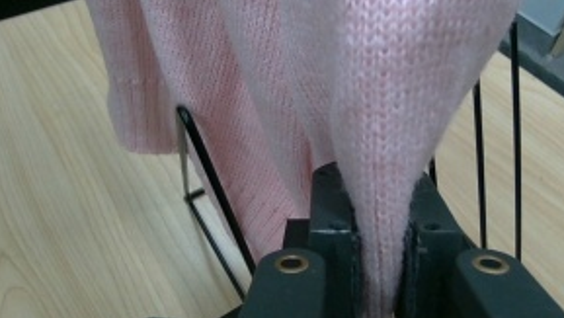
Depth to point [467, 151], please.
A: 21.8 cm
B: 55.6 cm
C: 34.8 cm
C
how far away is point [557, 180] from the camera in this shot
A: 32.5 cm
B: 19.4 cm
A
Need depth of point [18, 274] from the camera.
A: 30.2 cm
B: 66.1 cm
A
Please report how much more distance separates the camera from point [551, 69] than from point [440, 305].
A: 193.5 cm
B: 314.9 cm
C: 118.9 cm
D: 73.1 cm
C
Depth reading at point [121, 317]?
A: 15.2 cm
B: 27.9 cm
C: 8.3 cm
B
